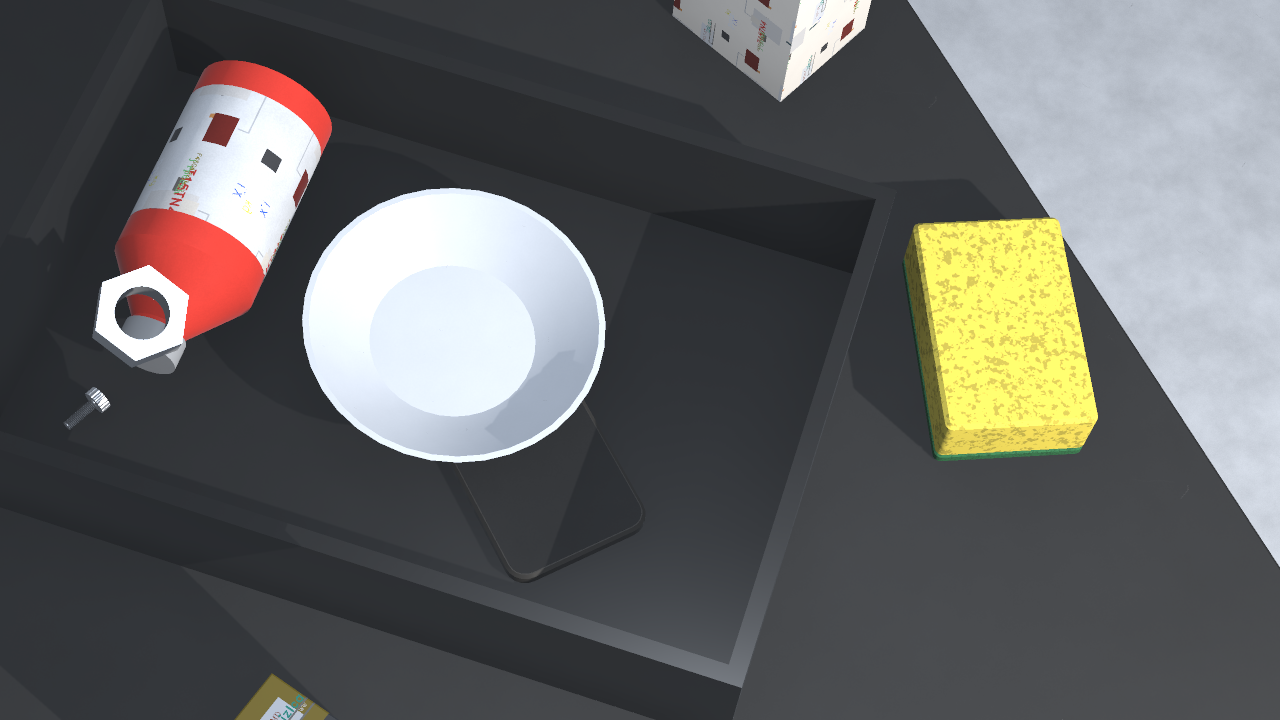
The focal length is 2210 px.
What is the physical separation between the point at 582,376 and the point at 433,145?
165 mm

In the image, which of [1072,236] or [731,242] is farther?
[1072,236]

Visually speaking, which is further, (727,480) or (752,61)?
(752,61)

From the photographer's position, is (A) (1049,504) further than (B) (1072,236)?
No

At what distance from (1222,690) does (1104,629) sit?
0.196ft

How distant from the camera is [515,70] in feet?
3.784

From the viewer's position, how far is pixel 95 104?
1.041 metres

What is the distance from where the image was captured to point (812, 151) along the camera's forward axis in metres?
1.140

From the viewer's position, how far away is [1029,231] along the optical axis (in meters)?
1.081

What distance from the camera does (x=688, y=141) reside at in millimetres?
1050

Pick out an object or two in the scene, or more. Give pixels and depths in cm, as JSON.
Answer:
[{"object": "plate", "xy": [453, 325], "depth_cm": 106.0}, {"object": "bolt", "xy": [92, 403], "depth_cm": 104.0}]

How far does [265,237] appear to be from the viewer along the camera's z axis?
104.1cm

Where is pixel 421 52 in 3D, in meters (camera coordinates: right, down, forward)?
(-0.105, -0.148, 1.065)

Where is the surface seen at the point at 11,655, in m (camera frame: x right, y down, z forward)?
(-0.283, 0.133, 0.993)

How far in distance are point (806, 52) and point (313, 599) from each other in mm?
378

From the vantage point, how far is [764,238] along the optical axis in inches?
43.37

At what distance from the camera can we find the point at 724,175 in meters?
1.064

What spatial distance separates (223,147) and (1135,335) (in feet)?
3.919
